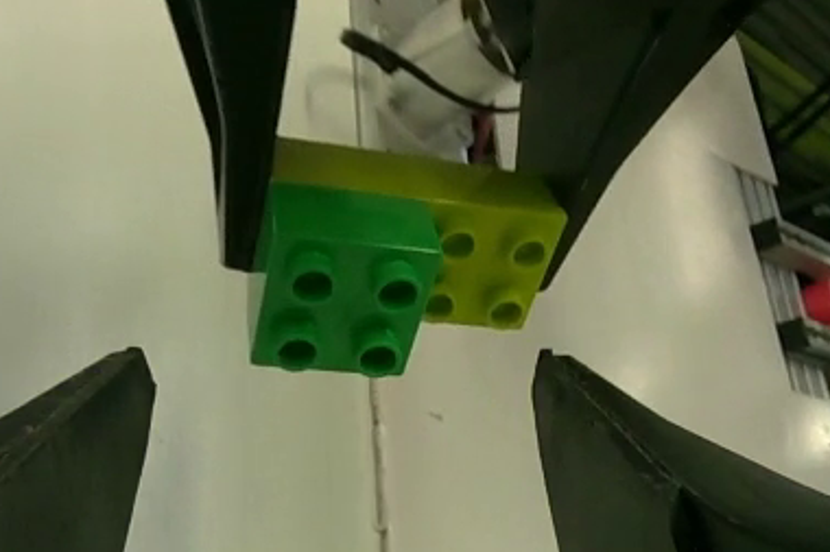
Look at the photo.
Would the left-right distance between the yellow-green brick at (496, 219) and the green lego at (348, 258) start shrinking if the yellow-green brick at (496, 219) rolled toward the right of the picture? No
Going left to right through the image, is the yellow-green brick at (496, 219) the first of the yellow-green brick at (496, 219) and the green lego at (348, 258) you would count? No
